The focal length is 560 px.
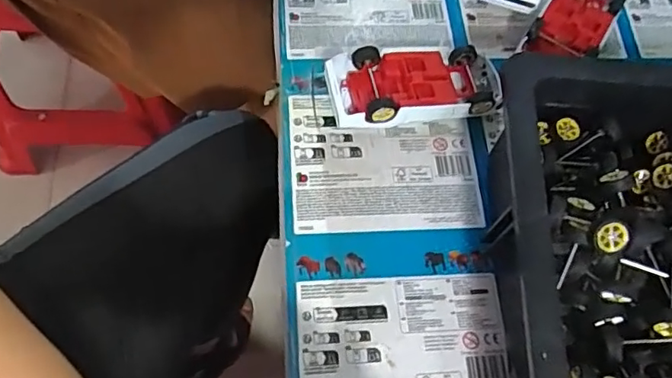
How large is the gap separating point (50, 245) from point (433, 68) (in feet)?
1.149

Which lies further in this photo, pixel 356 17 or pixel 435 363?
pixel 356 17

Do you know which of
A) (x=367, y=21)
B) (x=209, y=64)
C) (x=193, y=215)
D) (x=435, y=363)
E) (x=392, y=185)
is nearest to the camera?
(x=435, y=363)

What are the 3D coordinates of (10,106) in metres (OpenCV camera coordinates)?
(-0.546, -0.139, 0.937)

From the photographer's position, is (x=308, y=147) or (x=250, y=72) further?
(x=250, y=72)

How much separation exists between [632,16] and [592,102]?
18.3cm

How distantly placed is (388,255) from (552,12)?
0.232m

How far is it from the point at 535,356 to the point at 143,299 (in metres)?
0.348

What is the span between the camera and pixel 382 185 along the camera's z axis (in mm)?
396

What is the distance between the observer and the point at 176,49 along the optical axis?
0.709 m

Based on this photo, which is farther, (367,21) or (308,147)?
(367,21)

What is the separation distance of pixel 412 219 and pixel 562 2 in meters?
0.218

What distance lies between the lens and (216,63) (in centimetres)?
72.4

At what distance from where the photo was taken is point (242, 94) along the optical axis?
76.1 centimetres

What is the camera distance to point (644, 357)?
0.999ft

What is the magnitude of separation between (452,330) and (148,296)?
27.6cm

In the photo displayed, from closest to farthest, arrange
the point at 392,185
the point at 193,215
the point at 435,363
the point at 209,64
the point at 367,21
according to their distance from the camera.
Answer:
the point at 435,363, the point at 392,185, the point at 367,21, the point at 193,215, the point at 209,64

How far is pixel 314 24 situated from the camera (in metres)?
0.450

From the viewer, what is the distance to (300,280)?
1.201ft

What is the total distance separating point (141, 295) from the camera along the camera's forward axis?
0.493 m

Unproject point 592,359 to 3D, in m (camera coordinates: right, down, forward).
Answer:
(0.140, 0.093, 0.306)

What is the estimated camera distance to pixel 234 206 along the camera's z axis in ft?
1.791

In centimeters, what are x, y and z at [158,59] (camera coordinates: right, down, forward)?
(-22.8, -16.7, 71.8)
